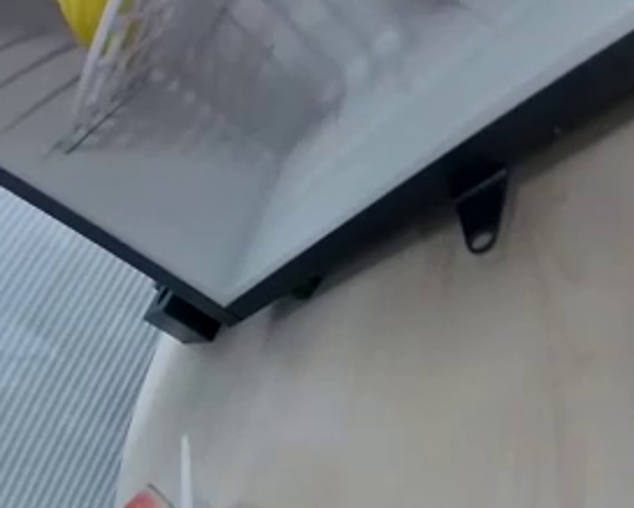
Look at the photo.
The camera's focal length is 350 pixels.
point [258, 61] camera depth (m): 0.348
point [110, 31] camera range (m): 0.181
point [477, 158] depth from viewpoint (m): 0.180
